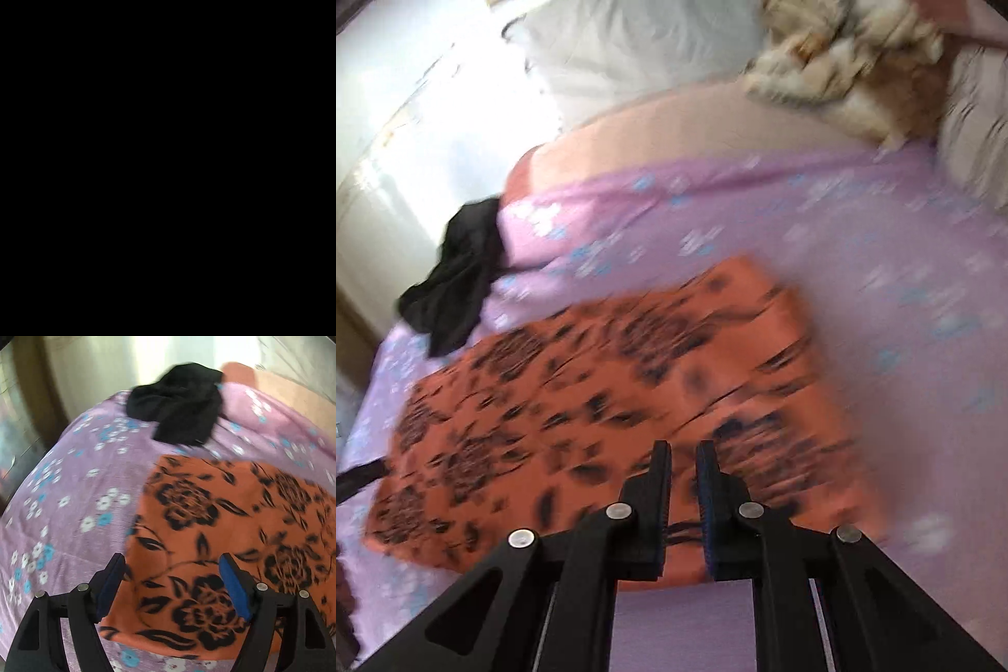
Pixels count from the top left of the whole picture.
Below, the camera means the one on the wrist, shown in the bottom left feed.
measured depth of the crumpled black garment at (179, 411) (centimeters)	33.5
the purple flowered bedsheet at (68, 496) observed depth (centimeters)	25.4
depth reading for pixel (270, 539) (centimeters)	15.8
pixel (278, 551) depth value (centimeters)	14.9
dist pixel (165, 423) to the crumpled black garment at (179, 411) (centimeters)	4.9
